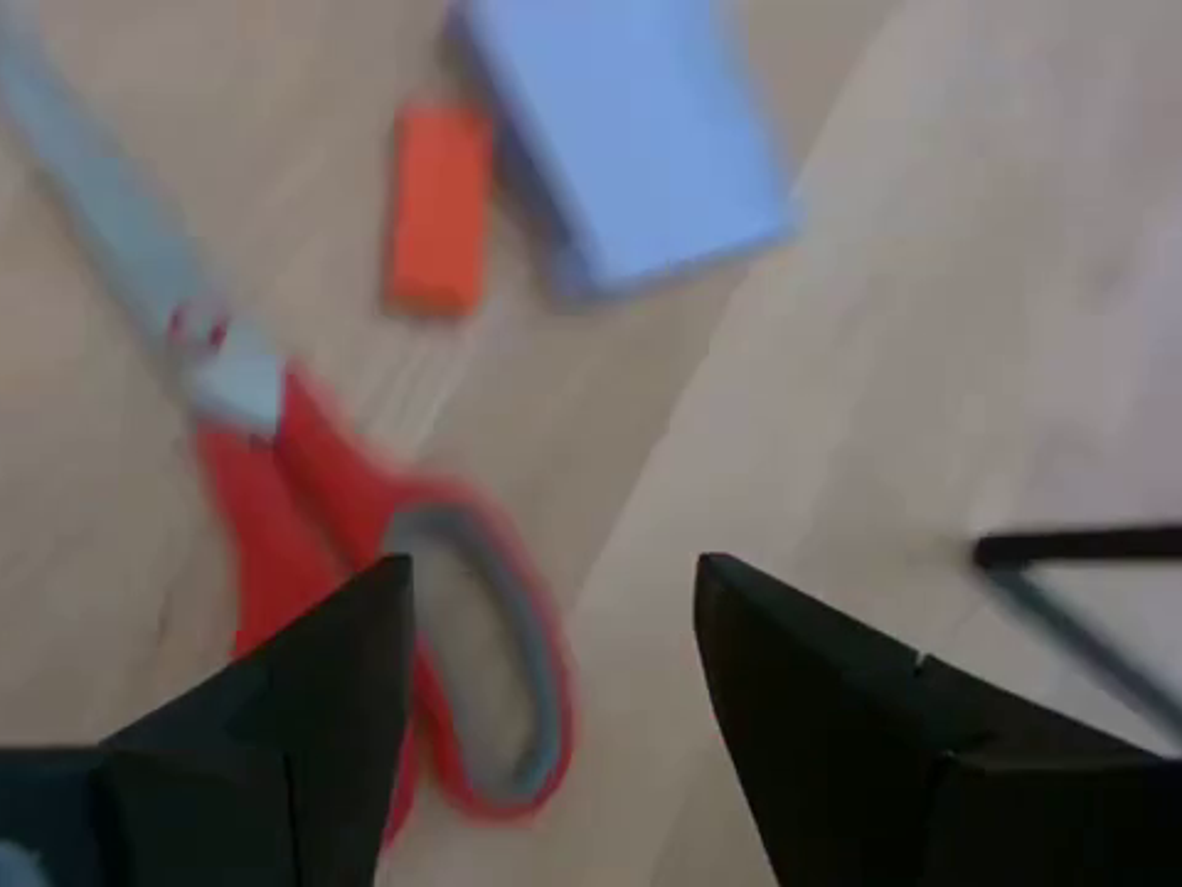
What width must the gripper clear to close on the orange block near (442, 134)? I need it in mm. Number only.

20

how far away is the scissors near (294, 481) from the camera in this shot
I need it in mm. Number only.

157

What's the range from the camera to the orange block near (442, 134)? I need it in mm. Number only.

180

